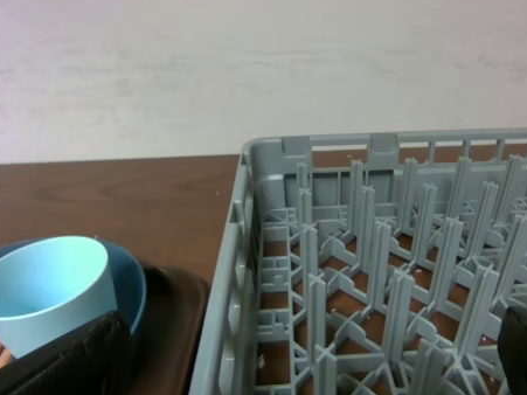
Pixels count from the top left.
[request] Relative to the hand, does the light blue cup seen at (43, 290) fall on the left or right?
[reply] left
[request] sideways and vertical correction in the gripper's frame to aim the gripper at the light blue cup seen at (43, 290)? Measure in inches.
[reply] 7.4 inches left, 3.8 inches down
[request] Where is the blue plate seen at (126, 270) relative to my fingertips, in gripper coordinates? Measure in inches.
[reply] 5.8 inches left, 4.2 inches down, 7.2 inches forward
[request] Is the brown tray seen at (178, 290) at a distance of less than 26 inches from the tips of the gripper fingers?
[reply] yes
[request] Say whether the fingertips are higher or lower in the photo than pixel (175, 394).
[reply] higher
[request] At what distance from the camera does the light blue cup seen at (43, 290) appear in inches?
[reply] ~10.6 inches
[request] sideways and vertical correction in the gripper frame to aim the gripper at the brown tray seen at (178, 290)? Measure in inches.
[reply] 4.6 inches left, 5.7 inches down
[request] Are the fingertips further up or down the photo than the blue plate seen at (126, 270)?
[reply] down
